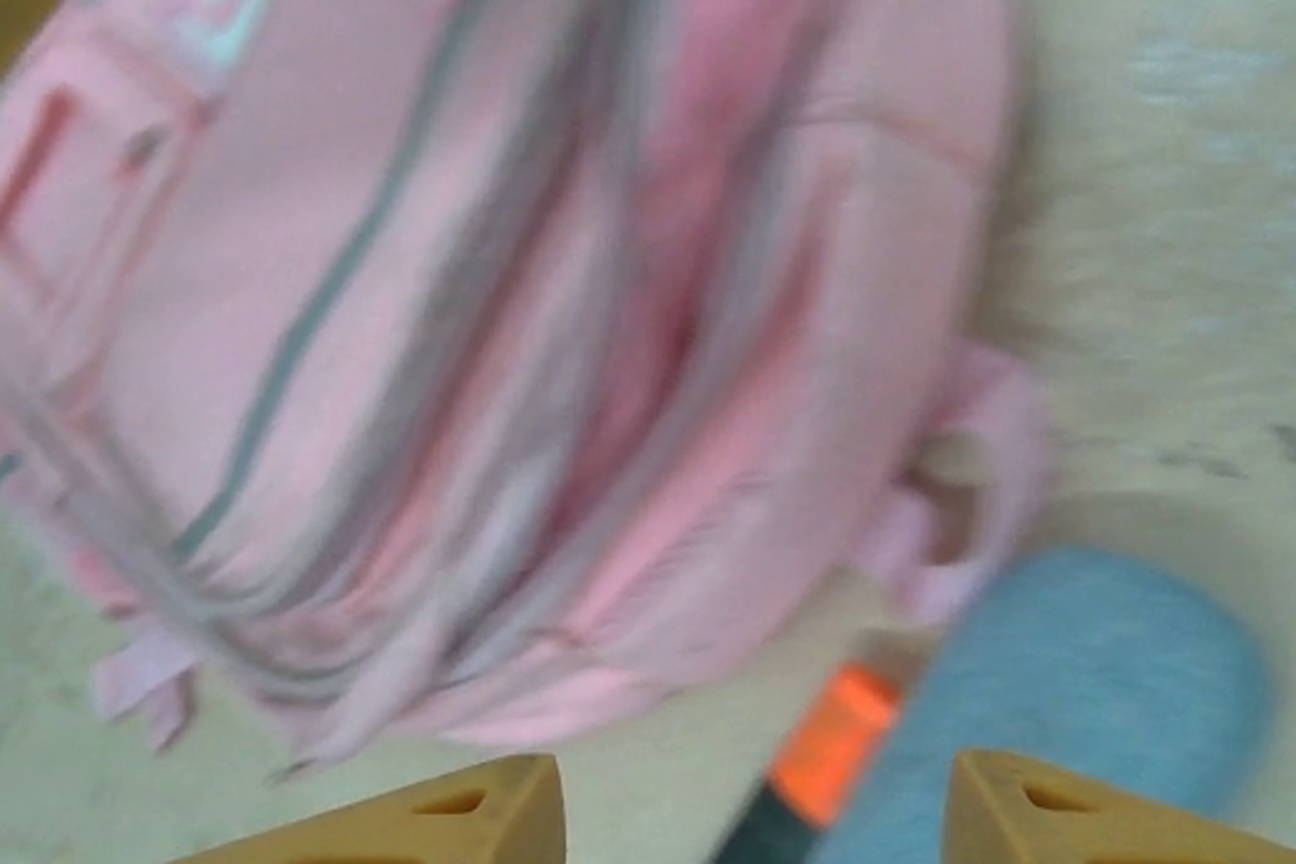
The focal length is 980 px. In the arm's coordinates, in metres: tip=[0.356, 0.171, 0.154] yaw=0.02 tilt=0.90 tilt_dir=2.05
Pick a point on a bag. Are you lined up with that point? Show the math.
Bag: at (470, 239)
Where the gripper would land, going straight down: (1077, 776)
Gap right in the image ≈ -0.109 m
Gap up in the image ≈ 0.119 m
Image right, in the arm's axes = (cos(yaw), sin(yaw)) = (cos(0.02), sin(0.02)) = (1.000, 0.020)
Image up, in the arm's axes = (-sin(yaw), cos(yaw)) = (-0.020, 1.000)
Move = gap right × image right + gap up × image up = -0.109 × (1.000, 0.020) + 0.119 × (-0.020, 1.000) = (-0.111, 0.117) m
Target = tip + move = (0.356, 0.171) + (-0.111, 0.117) = (0.245, 0.288) m
Distance to move = √((-0.111)² + 0.117²) = 0.161 m
Lined up (within 0.02 m)? 0.161 ≥ 0.02, so no
